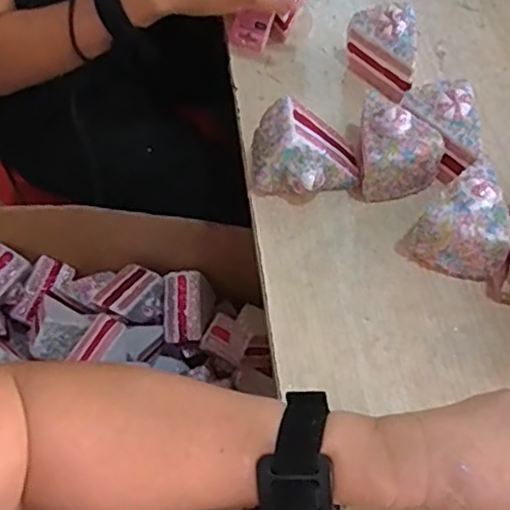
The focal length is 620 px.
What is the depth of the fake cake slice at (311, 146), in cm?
49.9
